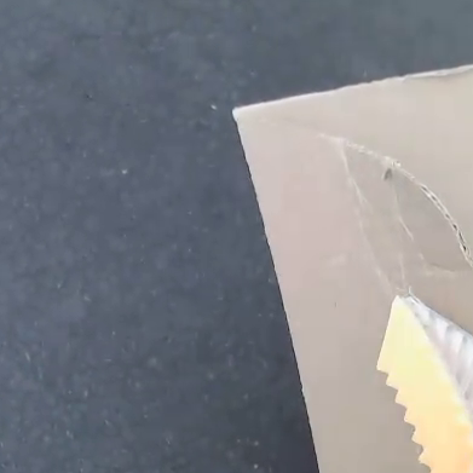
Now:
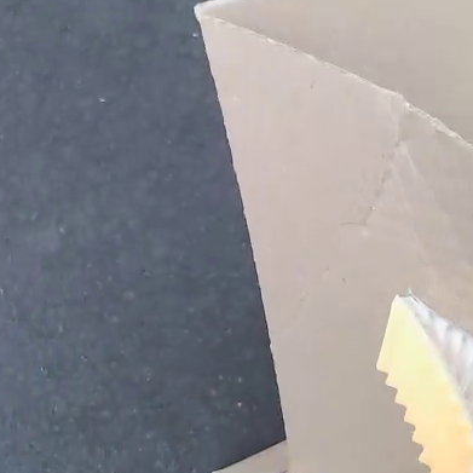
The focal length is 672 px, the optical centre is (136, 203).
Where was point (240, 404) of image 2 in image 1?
[256, 466]
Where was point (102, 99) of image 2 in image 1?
[124, 170]
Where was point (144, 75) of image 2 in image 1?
[165, 146]
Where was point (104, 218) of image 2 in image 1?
[128, 287]
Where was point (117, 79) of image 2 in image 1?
[140, 149]
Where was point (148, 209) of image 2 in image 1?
[169, 279]
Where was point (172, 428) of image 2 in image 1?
out of view
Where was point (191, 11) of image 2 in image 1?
[211, 81]
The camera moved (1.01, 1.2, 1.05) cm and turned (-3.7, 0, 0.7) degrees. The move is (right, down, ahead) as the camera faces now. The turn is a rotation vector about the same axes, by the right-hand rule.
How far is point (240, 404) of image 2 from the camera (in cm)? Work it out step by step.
Match in image 1: (256, 466)
Lens distortion: too large to triangulate
Estimated depth ≈ 25.9 cm
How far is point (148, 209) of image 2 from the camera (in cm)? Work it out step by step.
Match in image 1: (169, 279)
Lens distortion: small
With the camera's turn undone = (169, 279) rotated by (3.7, 0, -0.7) degrees = (169, 235)
Shift in y = 235 − 209 = 26 px
Pixels from centre = 235 − 203 = 32 px
Depth = (focal length × move down − pixels from centre × move ahead) ÷ shift = (672 × 1.2 − 32 × 1.05) ÷ 26 = (806.4 − 33.6) ÷ 26 = 772.8 ÷ 26 = 29.7 cm
